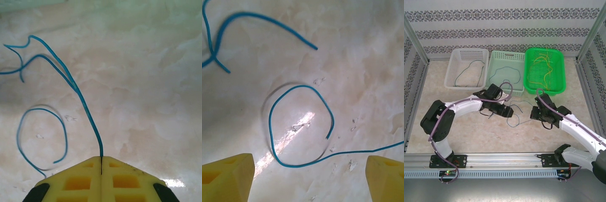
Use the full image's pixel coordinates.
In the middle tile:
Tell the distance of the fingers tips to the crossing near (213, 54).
Close to 0.102 m.
